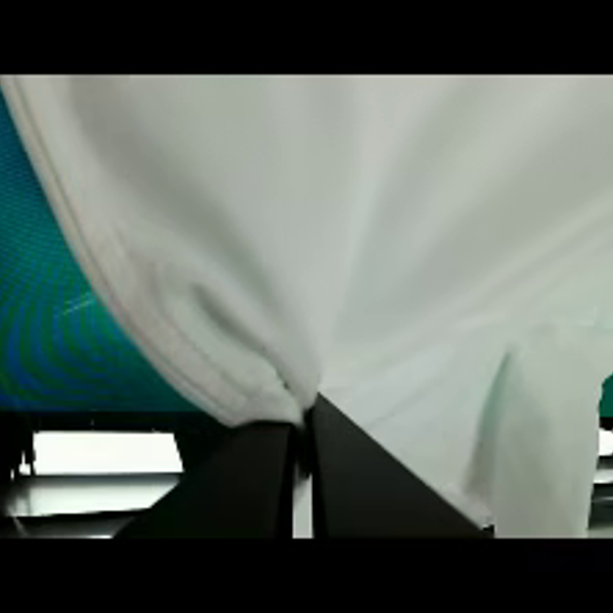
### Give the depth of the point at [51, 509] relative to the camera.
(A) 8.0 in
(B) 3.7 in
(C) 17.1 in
A

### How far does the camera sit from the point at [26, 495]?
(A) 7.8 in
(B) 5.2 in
A

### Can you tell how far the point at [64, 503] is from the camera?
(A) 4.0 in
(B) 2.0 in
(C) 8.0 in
C

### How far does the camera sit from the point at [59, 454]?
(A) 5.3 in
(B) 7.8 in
B

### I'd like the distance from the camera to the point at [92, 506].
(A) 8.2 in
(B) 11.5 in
A

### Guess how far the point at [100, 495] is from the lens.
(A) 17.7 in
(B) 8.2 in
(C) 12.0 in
B

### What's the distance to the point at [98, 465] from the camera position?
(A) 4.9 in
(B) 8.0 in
B

